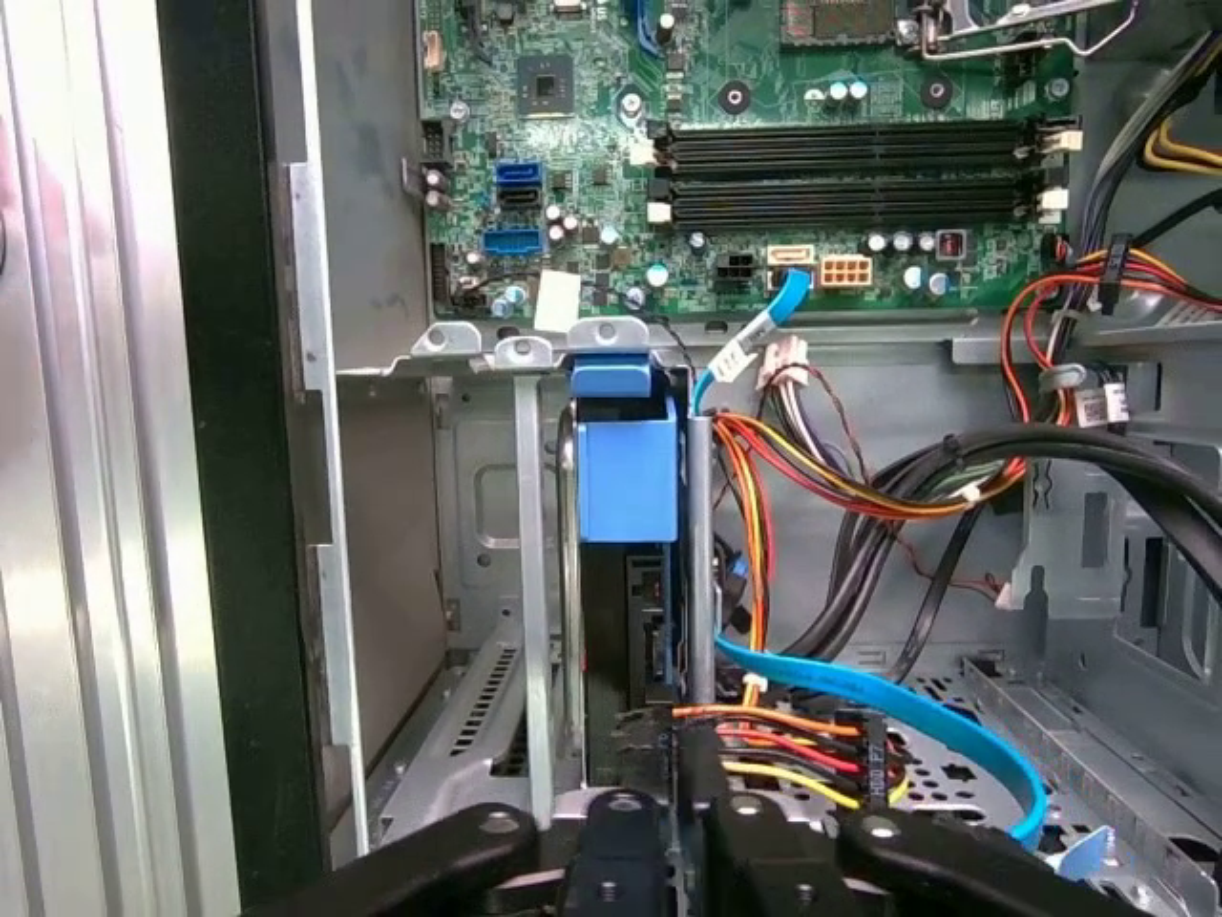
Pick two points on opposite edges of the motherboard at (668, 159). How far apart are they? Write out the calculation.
True span ≈ 23.7 cm
Endpoints: (421, 159), (1064, 159)
Span in the image = 1064 − 421 = 643 px
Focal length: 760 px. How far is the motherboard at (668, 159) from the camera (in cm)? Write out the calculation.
Depth = focal length × true span / span in the image = 760 × 23.7 / 643 = 28.0 cm
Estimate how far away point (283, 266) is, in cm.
14.9
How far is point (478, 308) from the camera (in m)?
0.300
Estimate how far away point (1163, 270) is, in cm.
25.1
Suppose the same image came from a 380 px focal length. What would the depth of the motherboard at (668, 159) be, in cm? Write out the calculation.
Depth = focal length × true span / span in the image = 380 × 23.7 / 643 = 14.0 cm
